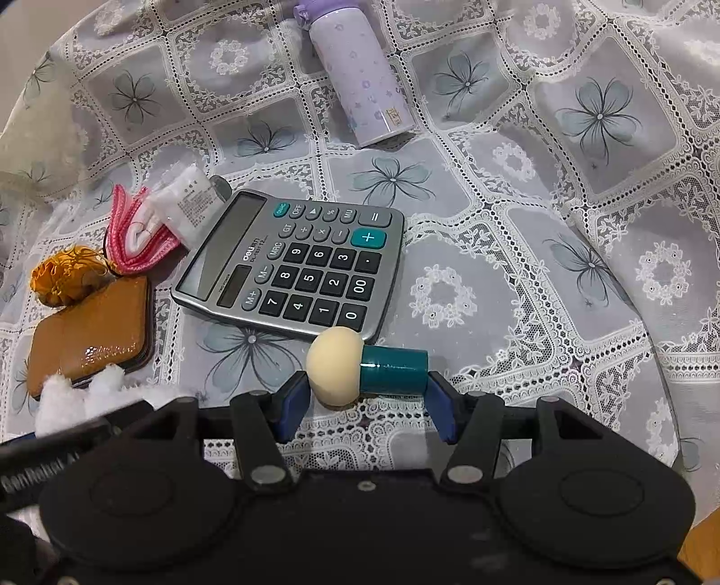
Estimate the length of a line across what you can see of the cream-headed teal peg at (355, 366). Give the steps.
Actual size ≈ 5.1 cm
Edges: (305, 366), (427, 366)
Size in the image = 427 - 305 = 122 px
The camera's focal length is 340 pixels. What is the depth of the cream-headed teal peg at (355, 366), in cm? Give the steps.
Distance = focal length · actual size / size in the image = 340 · 5.1 / 122 = 14.2 cm
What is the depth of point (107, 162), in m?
0.329
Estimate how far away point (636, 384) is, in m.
0.151
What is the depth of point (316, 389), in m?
0.137
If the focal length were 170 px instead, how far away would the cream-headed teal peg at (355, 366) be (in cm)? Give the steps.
Distance = focal length · actual size / size in the image = 170 · 5.1 / 122 = 7.1 cm
